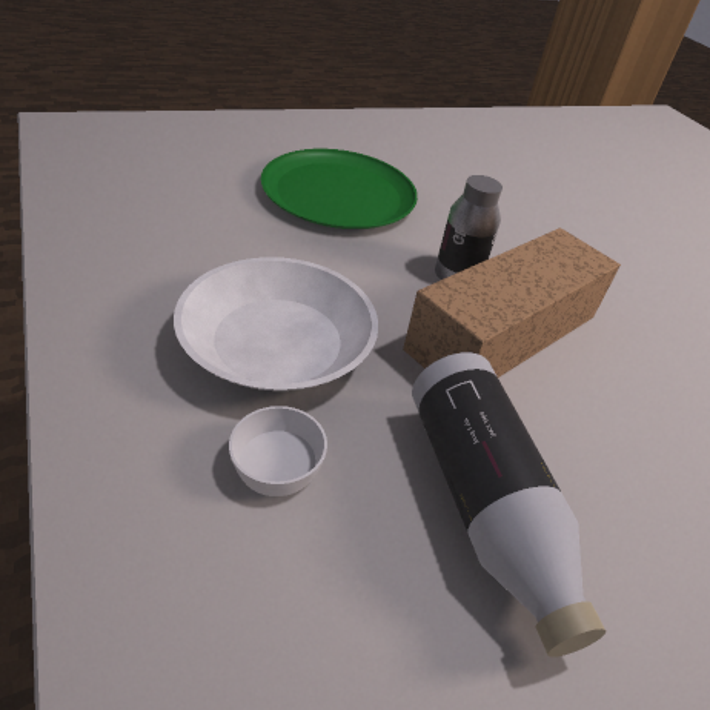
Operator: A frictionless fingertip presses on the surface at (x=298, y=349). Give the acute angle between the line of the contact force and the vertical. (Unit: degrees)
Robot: 0
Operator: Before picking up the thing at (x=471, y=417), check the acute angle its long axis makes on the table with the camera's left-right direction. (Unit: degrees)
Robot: 76
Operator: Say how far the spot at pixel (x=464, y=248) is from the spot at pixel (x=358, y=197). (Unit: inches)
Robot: 6.4
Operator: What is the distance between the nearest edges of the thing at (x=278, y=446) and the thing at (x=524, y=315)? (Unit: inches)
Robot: 4.2
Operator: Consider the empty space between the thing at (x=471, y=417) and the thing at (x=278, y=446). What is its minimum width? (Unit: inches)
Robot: 2.5
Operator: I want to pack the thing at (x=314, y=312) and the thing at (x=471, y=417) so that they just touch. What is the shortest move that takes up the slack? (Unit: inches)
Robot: 1.5
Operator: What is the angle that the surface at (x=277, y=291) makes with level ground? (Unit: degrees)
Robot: 44
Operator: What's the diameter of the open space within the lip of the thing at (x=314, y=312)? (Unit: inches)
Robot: 5.2
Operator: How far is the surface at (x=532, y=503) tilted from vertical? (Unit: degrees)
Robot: 82
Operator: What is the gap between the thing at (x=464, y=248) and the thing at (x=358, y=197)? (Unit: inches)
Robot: 2.4
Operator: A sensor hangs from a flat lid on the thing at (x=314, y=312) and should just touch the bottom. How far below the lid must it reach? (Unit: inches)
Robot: 0.9
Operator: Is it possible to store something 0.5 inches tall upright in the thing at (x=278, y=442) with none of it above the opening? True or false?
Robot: true
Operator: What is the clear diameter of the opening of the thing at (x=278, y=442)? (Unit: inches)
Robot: 2.1
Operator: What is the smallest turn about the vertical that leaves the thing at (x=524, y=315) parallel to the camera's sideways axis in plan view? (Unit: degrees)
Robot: 39
